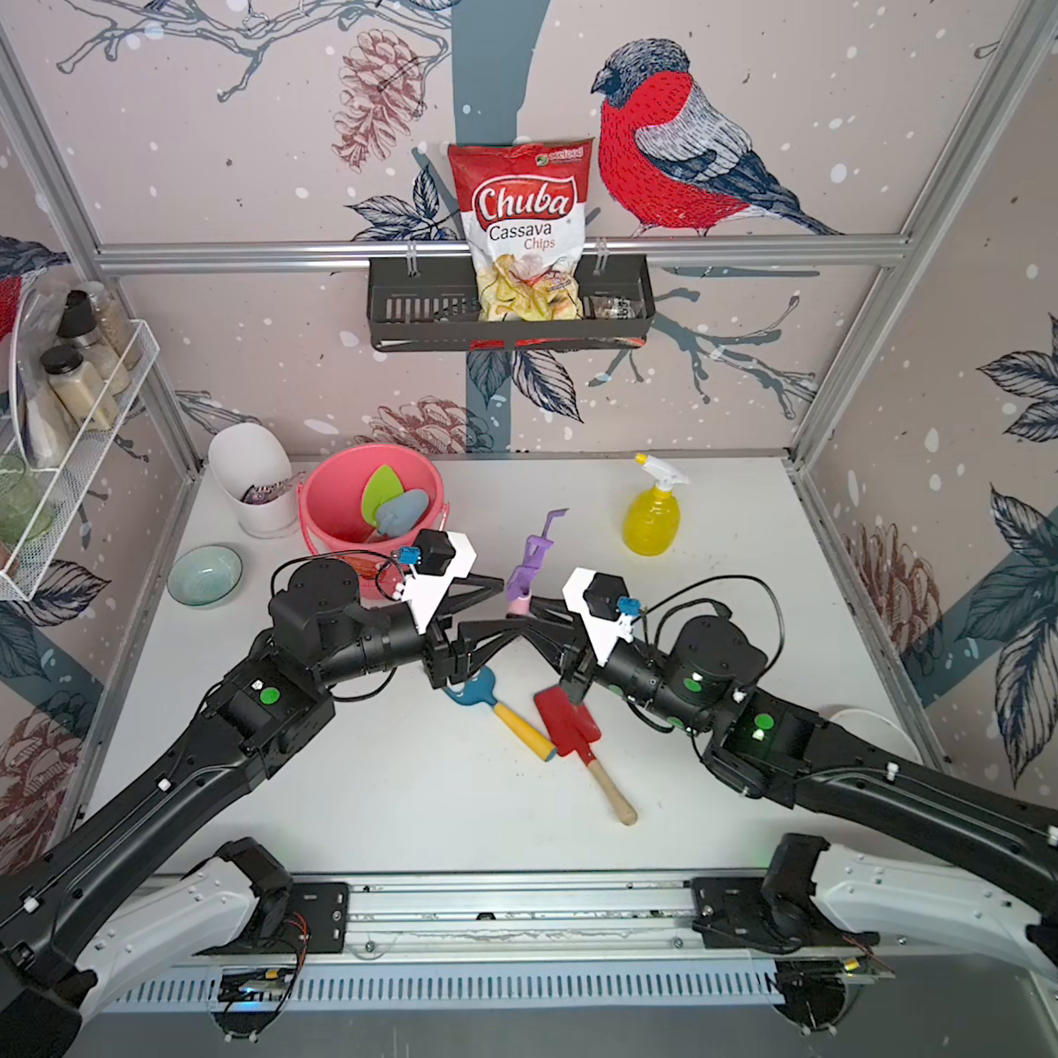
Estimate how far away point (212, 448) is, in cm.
103.9
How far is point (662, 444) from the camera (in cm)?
126.8
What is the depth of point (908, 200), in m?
0.93
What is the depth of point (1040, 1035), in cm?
69.3
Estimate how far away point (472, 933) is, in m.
0.74
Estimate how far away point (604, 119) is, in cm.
84.9
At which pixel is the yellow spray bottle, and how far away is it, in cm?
(653, 515), 102.1 cm
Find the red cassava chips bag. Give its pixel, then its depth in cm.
(522, 205), 81.5 cm
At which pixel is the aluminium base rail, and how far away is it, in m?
(525, 941), 0.736 m
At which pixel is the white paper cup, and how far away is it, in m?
(250, 463), 1.050 m
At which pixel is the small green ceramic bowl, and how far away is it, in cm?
(197, 574), 102.9 cm
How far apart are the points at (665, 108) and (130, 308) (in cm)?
83.8
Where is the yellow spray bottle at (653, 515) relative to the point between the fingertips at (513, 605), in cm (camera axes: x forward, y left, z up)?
38.4, -25.3, 8.6
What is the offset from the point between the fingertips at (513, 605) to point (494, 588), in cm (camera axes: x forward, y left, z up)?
1.7, 1.9, 1.5
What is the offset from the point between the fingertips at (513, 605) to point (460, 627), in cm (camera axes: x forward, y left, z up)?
-6.6, 5.2, -1.0
